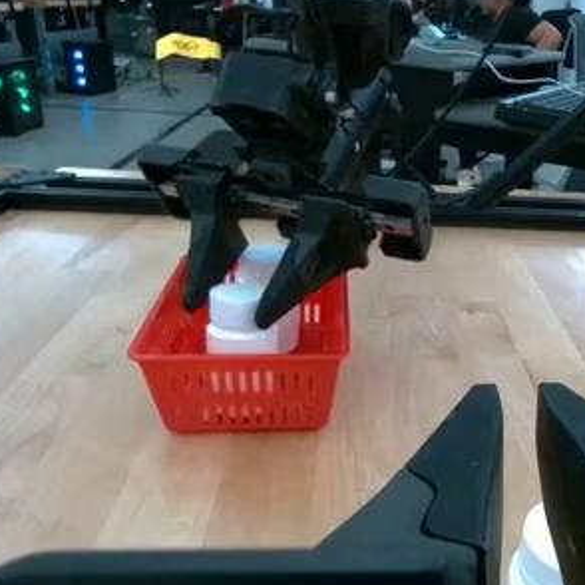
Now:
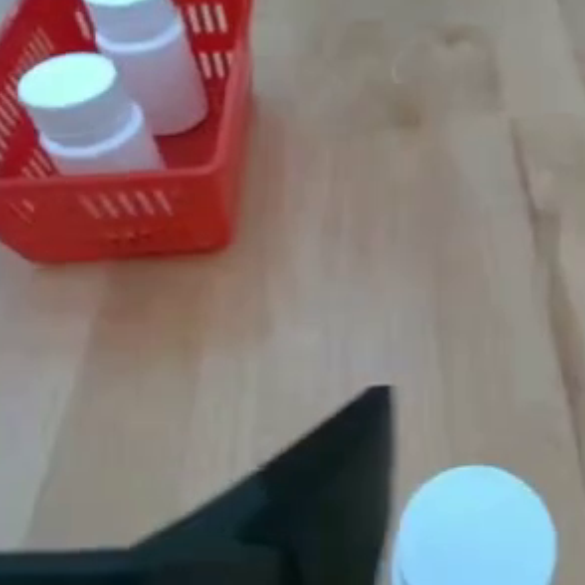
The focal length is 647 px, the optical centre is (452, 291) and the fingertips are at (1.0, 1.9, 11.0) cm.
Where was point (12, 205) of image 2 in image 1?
[185, 376]
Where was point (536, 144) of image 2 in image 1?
[544, 374]
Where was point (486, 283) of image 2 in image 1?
[523, 455]
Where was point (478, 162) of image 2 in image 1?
[504, 382]
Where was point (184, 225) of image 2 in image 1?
[302, 404]
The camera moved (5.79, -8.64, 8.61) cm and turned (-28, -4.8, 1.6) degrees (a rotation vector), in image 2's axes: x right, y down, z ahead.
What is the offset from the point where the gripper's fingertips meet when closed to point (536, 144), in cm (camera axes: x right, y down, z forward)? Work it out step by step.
Match in image 1: (544, 374)
Lens distortion: small
Corrected for the turn = (544, 374) rotated by (28, 4.8, -1.6) degrees = (606, 41)
Parallax in y = 41 - 144 = -103 px
Pixels from centre = 41 - 291 = -250 px
Depth = (focal length · move down - pixels from centre · move ahead) / parallax = (647 · (-8.64) - (-250) · 8.61) / (-103) = (-5590.08 - (-2152.5)) / (-103) = -3437.58 / (-103) = 33.4 cm
Right of the camera = (x - centre x) · depth / focal length = (536 - 452) · 33.4 / 647 = 4.3 cm
Down from the camera = (y - centre y) · depth / focal length = (144 - 291) · 33.4 / 647 = -7.6 cm
From the fingertips = (right, down, depth) - fingertips = (4.3, -7.6, 33.4) - (1.0, 1.9, 11.0) = (3.3, -9.5, 22.4) cm
Between the fingers? no
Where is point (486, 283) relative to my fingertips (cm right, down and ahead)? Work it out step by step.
Match in image 1: (523, 455)
Lens distortion: small
Corrected for the turn = (523, 455) rotated by (28, 4.8, -1.6) degrees = (580, 129)
Parallax in y = 129 - 283 = -154 px
Pixels from centre = 129 - 291 = -162 px
Depth = (focal length · move down - pixels from centre · move ahead) / parallax = (647 · (-8.64) - (-162) · 8.61) / (-154) = (-5590.08 - (-1394.82)) / (-154) = -4195.26 / (-154) = 27.2 cm
Right of the camera = (x - centre x) · depth / focal length = (486 - 452) · 27.2 / 647 = 1.4 cm
Down from the camera = (y - centre y) · depth / focal length = (283 - 291) · 27.2 / 647 = -0.3 cm
From the fingertips = (right, down, depth) - fingertips = (1.4, -0.3, 27.2) - (1.0, 1.9, 11.0) = (0.4, -2.2, 16.2) cm
Between the fingers? no
